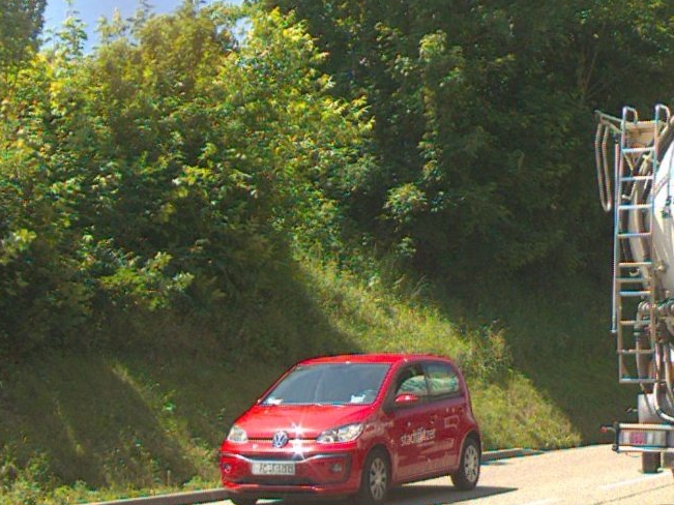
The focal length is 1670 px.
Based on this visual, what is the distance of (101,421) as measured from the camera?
63.0ft

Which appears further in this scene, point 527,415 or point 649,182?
point 527,415

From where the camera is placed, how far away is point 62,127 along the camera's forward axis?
2448 cm

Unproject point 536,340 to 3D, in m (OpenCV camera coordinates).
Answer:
(3.84, 1.61, 31.86)

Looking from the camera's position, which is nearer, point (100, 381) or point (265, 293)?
point (100, 381)

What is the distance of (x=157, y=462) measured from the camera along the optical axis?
19190 millimetres

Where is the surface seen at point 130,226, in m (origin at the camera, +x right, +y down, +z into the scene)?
(-2.71, -0.33, 22.33)

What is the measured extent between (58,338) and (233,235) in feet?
11.6

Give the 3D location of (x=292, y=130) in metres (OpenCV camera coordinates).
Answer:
(-0.70, -1.84, 26.88)

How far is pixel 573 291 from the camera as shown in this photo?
37.1 meters

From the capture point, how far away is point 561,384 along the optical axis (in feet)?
102

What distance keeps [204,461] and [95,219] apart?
3.82m

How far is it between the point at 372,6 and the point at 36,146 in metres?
15.5

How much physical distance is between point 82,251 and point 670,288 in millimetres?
7483

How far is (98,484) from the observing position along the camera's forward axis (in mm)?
17958

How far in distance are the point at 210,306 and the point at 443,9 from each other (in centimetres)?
951

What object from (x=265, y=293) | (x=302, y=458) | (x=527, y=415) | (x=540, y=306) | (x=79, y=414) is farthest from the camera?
(x=540, y=306)

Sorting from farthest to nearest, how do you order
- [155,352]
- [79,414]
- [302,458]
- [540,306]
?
[540,306], [155,352], [79,414], [302,458]

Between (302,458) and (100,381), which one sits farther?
(100,381)

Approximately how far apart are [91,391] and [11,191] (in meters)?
2.41

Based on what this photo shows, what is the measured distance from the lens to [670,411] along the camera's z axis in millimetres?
15226

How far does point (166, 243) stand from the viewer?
76.3 ft

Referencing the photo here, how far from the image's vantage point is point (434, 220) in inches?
1270
